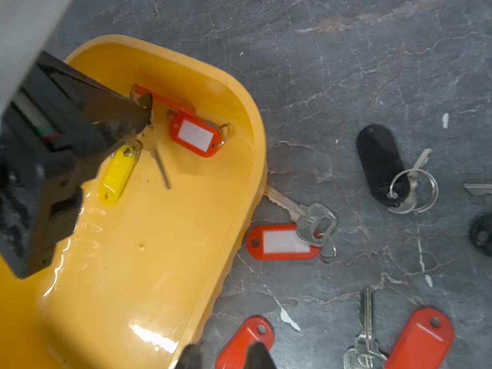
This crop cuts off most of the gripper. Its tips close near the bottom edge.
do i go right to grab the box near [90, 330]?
No.
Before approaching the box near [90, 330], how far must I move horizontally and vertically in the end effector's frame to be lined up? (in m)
Left by 0.108 m, down by 0.123 m.
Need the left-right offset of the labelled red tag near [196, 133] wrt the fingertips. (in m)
Left by 0.023 m.
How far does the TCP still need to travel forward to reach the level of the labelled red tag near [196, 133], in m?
About 0.156 m.
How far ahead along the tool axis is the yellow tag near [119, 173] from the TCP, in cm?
About 16.1 cm.
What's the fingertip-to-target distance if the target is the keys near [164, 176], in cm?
About 16.1 cm.
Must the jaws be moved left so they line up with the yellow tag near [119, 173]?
Yes.
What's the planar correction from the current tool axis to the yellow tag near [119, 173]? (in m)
Left by 0.088 m, down by 0.021 m.
